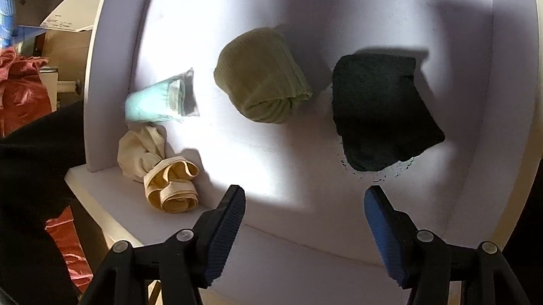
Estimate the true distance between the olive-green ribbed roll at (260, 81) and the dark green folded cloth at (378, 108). Roughly 78 millimeters.
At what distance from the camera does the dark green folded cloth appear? Roughly 143 millimeters.
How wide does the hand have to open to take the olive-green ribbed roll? Roughly 53 millimeters.
